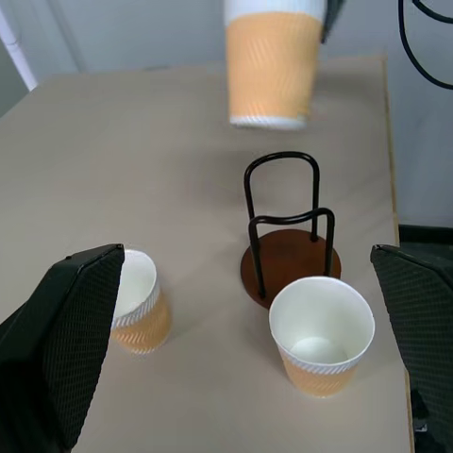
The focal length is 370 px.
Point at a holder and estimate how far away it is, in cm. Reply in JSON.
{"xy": [292, 255], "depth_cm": 39.9}
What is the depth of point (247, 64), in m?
0.256
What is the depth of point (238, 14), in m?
0.253
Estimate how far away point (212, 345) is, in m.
0.350
